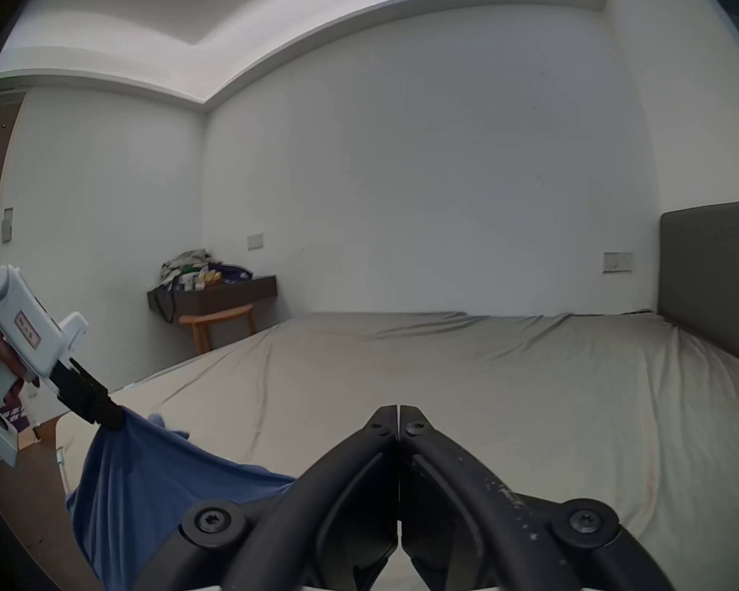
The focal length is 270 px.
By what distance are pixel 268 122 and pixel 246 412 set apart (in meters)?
1.895

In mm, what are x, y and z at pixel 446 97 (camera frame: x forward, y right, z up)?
(1107, 367, 1036)

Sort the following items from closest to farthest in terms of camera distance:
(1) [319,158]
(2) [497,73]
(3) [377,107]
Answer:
(2) [497,73] → (3) [377,107] → (1) [319,158]

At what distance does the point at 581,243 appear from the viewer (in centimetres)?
96.7

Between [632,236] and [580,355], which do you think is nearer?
[580,355]

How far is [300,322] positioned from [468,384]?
3.359ft

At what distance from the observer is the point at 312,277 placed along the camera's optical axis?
5.389 ft

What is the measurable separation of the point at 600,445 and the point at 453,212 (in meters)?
1.140

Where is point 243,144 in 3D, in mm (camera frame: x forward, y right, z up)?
(1748, -1016, 1154)

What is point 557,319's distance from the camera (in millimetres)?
995

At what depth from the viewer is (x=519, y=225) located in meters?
1.090

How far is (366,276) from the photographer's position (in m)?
1.482

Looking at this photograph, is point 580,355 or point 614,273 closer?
point 580,355

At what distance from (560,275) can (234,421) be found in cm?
137.1

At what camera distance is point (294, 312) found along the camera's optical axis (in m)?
1.763

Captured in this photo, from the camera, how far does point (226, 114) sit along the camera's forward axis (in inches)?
71.10

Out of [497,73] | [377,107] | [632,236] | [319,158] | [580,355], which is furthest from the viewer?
[319,158]

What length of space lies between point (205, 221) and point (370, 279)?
1.695 metres

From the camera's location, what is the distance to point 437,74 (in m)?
1.093

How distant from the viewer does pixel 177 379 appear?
30.01 inches

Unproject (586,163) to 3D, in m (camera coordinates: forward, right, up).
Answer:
(0.876, 1.000, 0.632)

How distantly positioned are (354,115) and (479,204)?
2.925 feet

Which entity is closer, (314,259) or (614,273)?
(614,273)
